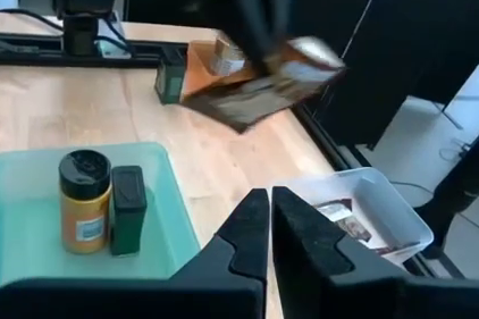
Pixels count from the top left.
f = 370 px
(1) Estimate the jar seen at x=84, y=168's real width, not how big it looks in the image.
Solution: 4.1 cm
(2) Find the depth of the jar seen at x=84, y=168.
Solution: 33.1 cm
